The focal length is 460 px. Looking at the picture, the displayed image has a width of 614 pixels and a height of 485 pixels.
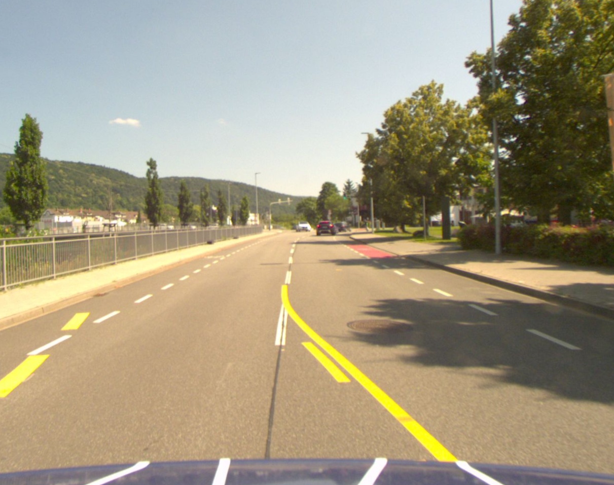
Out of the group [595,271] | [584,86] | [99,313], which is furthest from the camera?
[584,86]

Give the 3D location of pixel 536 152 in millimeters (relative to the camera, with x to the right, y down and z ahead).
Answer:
(7864, -3216, 18109)

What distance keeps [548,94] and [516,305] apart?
11.1 meters

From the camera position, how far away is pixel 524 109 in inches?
646

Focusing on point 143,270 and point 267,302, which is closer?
point 267,302

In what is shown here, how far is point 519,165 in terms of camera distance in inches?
733

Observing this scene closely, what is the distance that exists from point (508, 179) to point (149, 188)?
20.0 meters

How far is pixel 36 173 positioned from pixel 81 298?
22.5ft

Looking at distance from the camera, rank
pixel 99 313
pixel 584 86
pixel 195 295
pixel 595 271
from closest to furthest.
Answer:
pixel 99 313
pixel 195 295
pixel 595 271
pixel 584 86

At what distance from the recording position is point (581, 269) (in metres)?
13.4

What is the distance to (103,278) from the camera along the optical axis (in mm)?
13713

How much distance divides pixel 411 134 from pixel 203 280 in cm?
2325

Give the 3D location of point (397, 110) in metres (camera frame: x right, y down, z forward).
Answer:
(6.03, -9.54, 34.66)

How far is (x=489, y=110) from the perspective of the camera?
662 inches

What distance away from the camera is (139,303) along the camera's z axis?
10019 millimetres

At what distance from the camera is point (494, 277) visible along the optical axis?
12.4 m

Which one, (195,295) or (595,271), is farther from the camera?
(595,271)

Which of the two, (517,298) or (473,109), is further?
(473,109)

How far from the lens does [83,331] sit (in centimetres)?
718

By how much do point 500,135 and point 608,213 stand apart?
4.21m

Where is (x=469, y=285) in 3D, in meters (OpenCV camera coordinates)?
(3.75, 1.02, 12.16)

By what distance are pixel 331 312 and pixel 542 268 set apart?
26.5 ft

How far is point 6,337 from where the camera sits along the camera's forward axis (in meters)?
6.75
